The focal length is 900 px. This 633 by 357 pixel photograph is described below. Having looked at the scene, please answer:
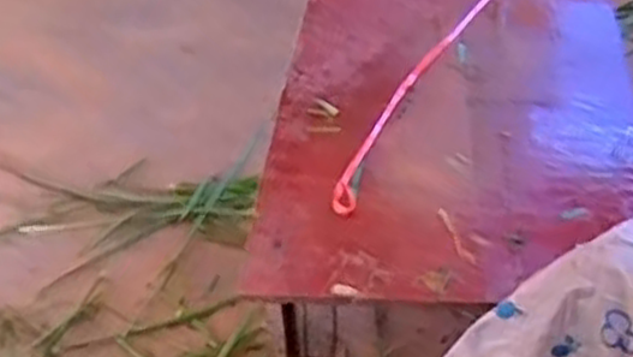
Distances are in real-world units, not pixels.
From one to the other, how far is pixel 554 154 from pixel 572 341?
0.986 feet

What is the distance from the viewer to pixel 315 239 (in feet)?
2.364

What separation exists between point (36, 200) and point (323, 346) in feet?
1.853

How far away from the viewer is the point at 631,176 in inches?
30.41

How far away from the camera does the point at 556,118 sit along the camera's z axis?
2.624 feet

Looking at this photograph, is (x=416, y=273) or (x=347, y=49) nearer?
(x=416, y=273)

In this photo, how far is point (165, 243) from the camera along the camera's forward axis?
1.158 metres

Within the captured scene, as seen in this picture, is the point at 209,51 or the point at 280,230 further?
the point at 209,51

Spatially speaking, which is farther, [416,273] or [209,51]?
[209,51]

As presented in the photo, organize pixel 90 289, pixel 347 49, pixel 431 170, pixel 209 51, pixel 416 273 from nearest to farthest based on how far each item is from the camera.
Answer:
pixel 416 273 → pixel 431 170 → pixel 347 49 → pixel 90 289 → pixel 209 51

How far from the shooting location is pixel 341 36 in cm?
90.5

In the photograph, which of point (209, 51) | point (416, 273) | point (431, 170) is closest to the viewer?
point (416, 273)

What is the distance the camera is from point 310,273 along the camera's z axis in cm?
69.4

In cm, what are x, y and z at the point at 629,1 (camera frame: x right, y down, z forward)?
(58.1, -32.8, 160.6)

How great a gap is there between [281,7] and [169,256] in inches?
24.93

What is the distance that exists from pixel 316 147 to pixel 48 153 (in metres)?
0.604

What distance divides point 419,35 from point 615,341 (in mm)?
492

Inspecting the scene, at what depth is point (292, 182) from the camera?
760 mm

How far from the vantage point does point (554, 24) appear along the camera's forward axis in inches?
36.43

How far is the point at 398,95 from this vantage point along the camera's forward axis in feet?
2.766

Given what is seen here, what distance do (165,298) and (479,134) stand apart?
1.555ft

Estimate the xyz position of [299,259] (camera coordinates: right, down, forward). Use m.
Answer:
(-0.012, 0.062, 0.706)

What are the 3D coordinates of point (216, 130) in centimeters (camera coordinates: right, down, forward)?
(-14.2, -7.0, 131.5)
